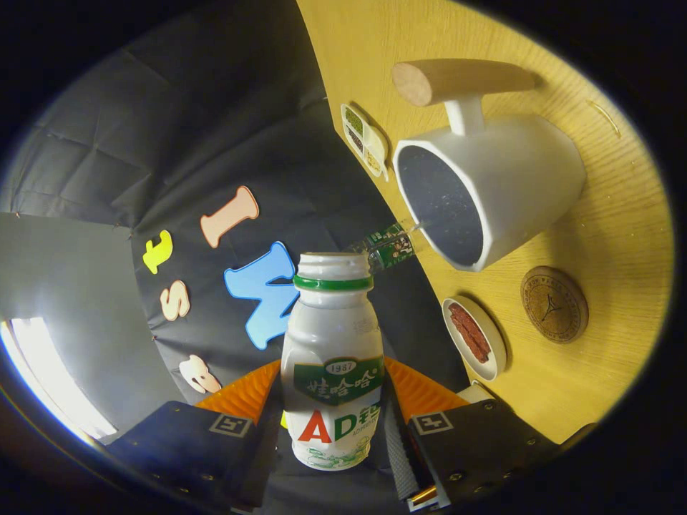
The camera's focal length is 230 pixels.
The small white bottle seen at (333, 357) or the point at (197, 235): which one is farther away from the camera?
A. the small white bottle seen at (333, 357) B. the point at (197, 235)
B.
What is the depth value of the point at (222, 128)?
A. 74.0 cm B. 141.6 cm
A.
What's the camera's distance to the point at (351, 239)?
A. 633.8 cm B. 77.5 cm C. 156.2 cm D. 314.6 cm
B.
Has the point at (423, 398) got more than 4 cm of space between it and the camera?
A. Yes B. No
A.
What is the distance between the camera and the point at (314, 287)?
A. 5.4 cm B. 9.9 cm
B.
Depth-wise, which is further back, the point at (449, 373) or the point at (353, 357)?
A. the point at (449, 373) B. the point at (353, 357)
A.
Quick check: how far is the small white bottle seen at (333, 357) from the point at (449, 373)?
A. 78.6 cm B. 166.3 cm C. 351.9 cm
A.
